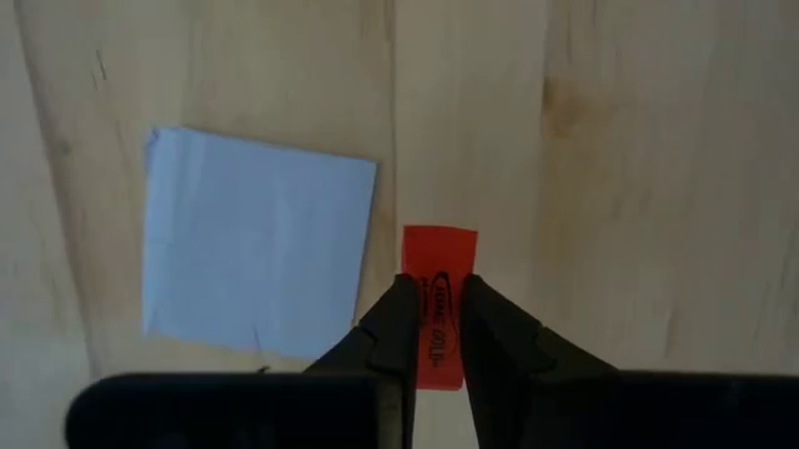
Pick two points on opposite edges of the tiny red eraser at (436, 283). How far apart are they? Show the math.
Actual size ≈ 4.1 cm
Opposite edges: (427, 387), (441, 226)
Apparent size = √((441 − 427)² + (387 − 226)²) = 162 px
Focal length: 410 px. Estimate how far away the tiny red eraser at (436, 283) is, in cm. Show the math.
Depth = focal length × actual size ÷ apparent size = 410 × 4.1 ÷ 162 = 10.4 cm
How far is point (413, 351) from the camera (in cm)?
7.7
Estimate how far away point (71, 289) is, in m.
0.173
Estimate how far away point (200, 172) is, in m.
0.146
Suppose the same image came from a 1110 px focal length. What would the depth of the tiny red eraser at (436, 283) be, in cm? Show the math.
Depth = focal length × actual size ÷ apparent size = 1110 × 4.1 ÷ 162 = 28.1 cm
